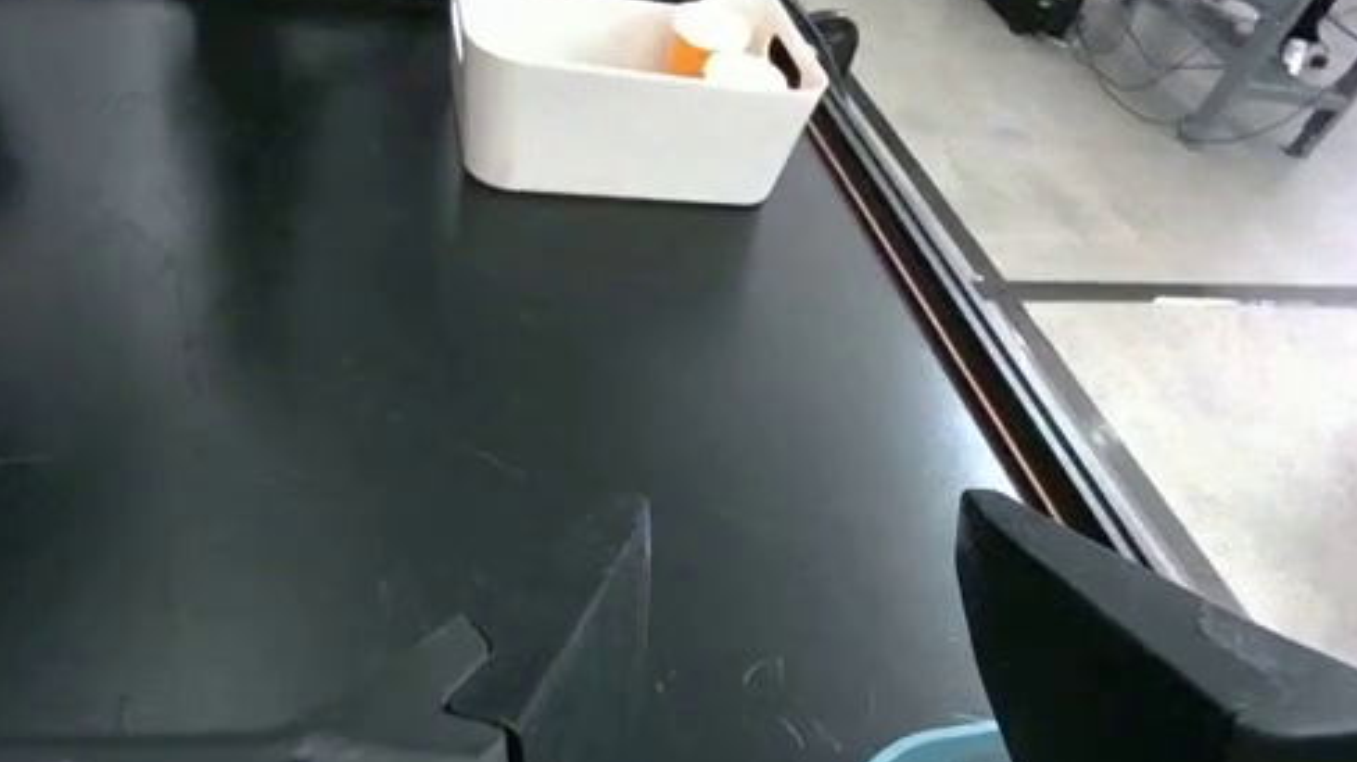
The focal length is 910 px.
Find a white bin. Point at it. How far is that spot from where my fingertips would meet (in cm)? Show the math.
Where the fingertips would meet: at (823, 544), depth ≈ 10.9 cm
White bin: at (618, 87), depth ≈ 44.5 cm
Forward = object depth - fingertip depth = 44.5 - 10.9 = 33.6 cm
Right of the fingertips ≈ -6.8 cm
Down from the fingertips ≈ -16.7 cm
Total distance = sqrt(forward^2 + right^2 + down^2) = sqrt(33.6^2 + (-6.8)^2 + (-16.7)^2) = 38.1 cm
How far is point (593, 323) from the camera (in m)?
0.433
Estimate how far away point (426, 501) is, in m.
0.340
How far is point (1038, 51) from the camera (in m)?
3.332
